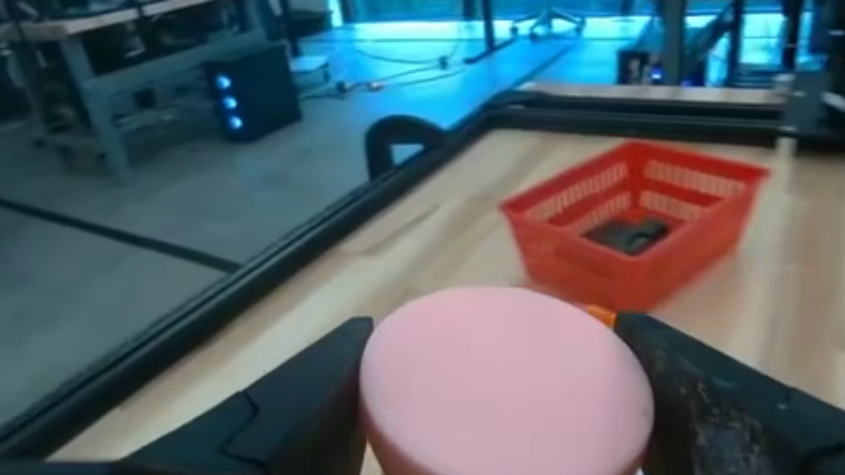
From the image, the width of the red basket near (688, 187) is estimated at 17.2 cm.
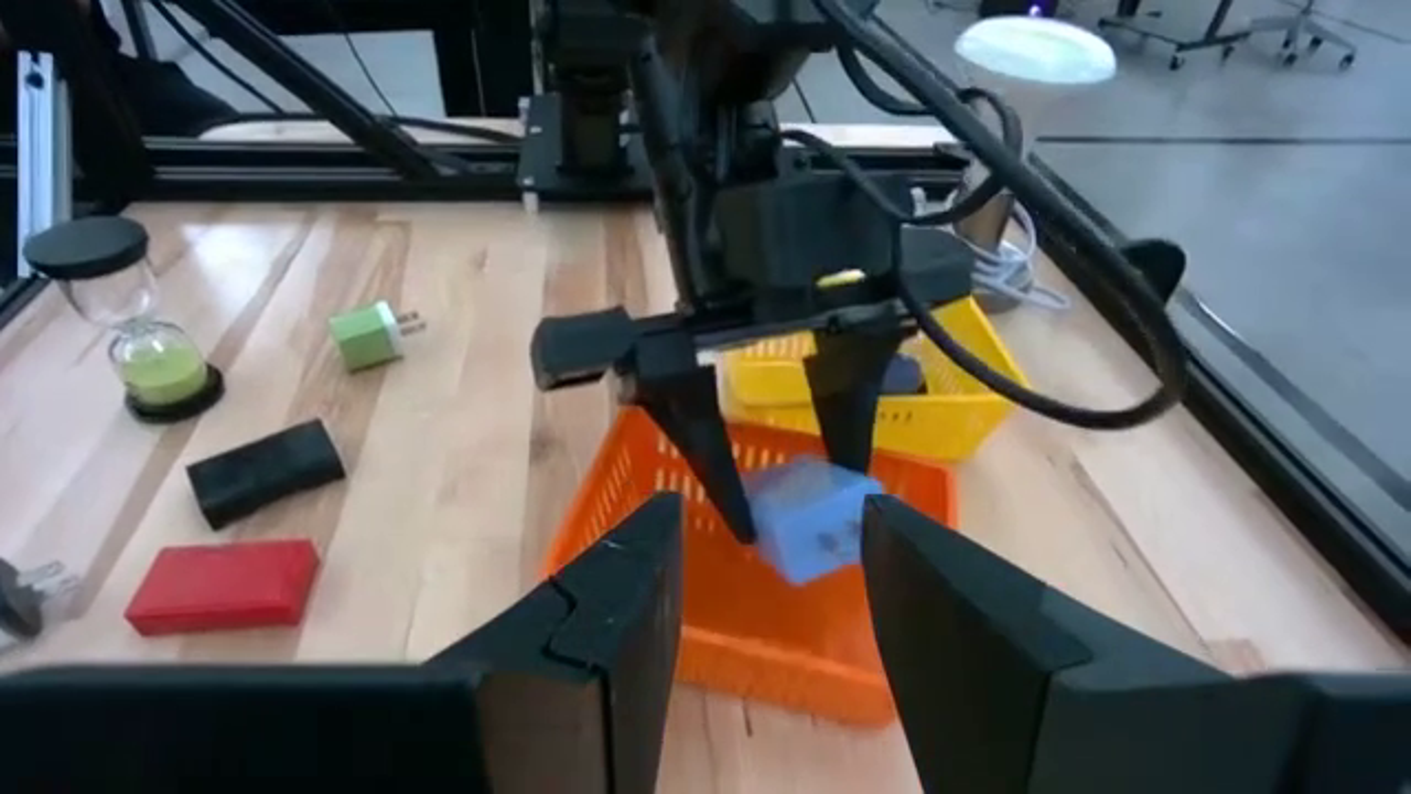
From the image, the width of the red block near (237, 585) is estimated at 3.6 cm.
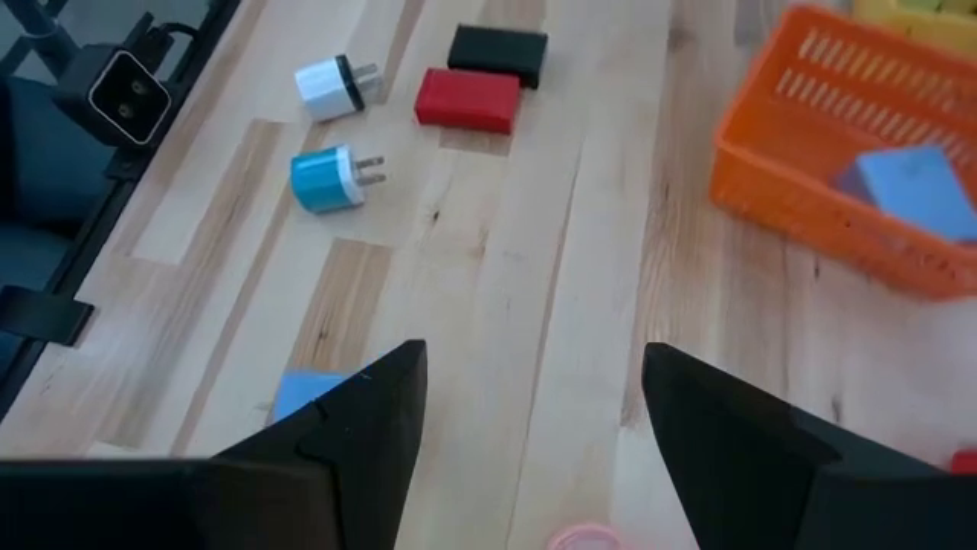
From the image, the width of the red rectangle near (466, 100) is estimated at 3.6 cm.
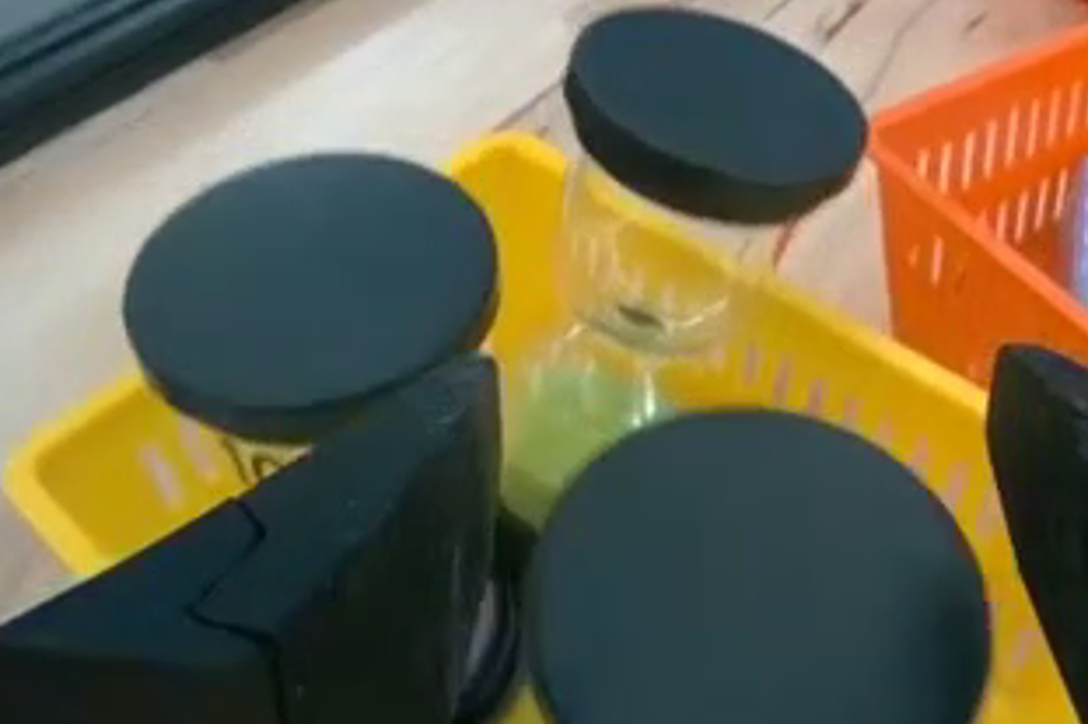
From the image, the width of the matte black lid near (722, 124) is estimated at 4.3 cm.
